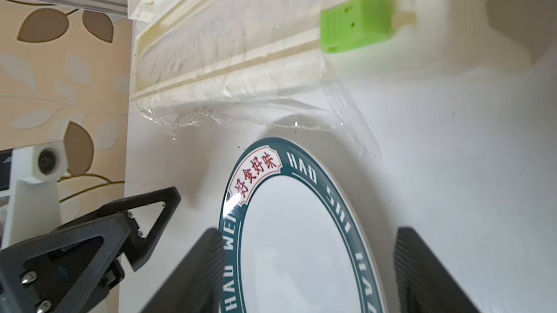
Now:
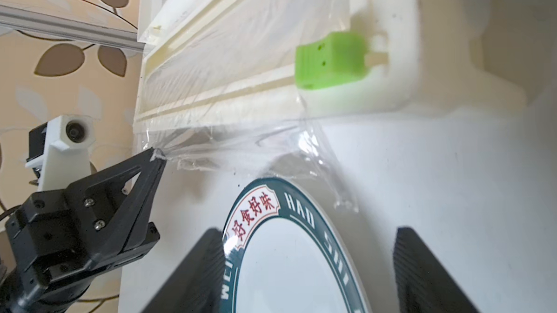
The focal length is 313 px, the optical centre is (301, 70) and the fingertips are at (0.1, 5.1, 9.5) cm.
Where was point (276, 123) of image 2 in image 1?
[294, 88]
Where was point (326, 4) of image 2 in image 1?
out of view
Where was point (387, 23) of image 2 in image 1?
out of view
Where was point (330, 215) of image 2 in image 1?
[332, 171]
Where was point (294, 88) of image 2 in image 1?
[315, 53]
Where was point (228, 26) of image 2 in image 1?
out of view
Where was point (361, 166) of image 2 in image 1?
[372, 123]
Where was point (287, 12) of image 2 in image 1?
out of view
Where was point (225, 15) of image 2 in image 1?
out of view
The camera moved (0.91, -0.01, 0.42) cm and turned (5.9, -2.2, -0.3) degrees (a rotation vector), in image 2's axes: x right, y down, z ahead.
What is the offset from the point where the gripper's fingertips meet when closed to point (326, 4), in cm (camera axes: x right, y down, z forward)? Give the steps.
Same point in image 1: out of view, so can't triangulate
Depth by eye ≈ 10.6 cm
Right of the camera = (x − centre x) × depth ÷ focal length = (326 − 301) × 10.6 ÷ 313 = 0.8 cm
Down from the camera = (y − centre y) × depth ÷ focal length = (4 − 70) × 10.6 ÷ 313 = -2.2 cm
From the fingertips = (right, down, depth) − fingertips = (0.8, -2.2, 10.6) − (0.1, 5.1, 9.5) = (0.7, -7.3, 1.1) cm
Would closing now pinch that exact spot? no
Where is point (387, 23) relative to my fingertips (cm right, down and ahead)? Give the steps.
Same point in image 1: out of view, so can't triangulate
Depth by eye ≈ 7.8 cm
Right of the camera = (x − centre x) × depth ÷ focal length = (387 − 301) × 7.8 ÷ 313 = 2.1 cm
Down from the camera = (y − centre y) × depth ÷ focal length = (23 − 70) × 7.8 ÷ 313 = -1.2 cm
From the fingertips = (right, down, depth) − fingertips = (2.1, -1.2, 7.8) − (0.1, 5.1, 9.5) = (2.0, -6.3, -1.7) cm
Would closing now pinch that exact spot? no
